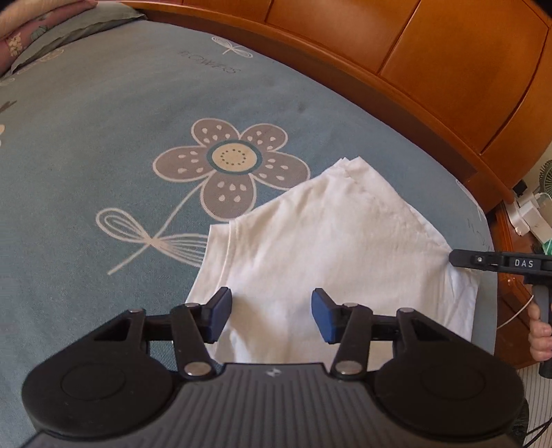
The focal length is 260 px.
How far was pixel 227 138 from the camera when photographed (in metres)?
0.274

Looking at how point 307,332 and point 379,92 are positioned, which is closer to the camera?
point 307,332

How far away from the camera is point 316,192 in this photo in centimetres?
23.3

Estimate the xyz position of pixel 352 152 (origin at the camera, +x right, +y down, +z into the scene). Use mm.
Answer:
(107, -108, 324)

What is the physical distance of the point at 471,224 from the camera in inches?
13.58

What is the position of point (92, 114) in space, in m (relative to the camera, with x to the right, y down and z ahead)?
(-0.220, -0.143, 0.232)

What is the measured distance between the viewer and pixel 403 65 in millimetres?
345

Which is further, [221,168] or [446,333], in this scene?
[221,168]

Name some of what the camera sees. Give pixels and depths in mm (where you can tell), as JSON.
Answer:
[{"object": "blue flowered bed sheet", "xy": [104, 138], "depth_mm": 220}, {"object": "wooden headboard", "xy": [414, 69], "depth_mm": 339}, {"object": "small fan", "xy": [545, 176]}, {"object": "white garment", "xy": [328, 241], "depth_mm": 202}]

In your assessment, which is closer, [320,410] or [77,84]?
[320,410]

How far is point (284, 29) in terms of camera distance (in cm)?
39.6

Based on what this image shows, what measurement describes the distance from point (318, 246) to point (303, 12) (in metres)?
0.460

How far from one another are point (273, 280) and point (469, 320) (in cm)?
23.9

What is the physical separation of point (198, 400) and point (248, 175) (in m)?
0.225

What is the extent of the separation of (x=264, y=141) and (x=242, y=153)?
36mm

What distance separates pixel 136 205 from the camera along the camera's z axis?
196 mm

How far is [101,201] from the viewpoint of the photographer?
18.6 cm

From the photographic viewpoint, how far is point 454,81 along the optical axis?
0.311 meters
